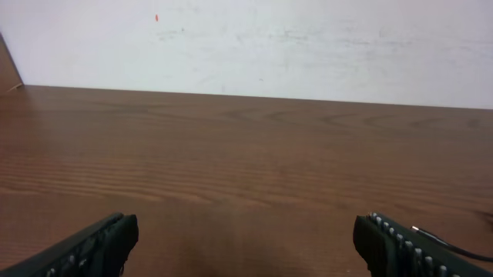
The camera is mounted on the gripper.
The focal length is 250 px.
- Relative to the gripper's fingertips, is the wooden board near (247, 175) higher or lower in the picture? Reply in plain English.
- The wooden board near (247, 175) is higher in the picture.
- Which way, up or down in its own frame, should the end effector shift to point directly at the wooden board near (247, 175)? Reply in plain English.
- In the gripper's own frame, the vertical direction toward the wooden board near (247, 175) is down.
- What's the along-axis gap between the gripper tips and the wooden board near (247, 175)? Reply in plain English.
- Ignoring sideways offset, the wooden board near (247, 175) is ahead of the fingertips along the approach axis by 23.1 centimetres.
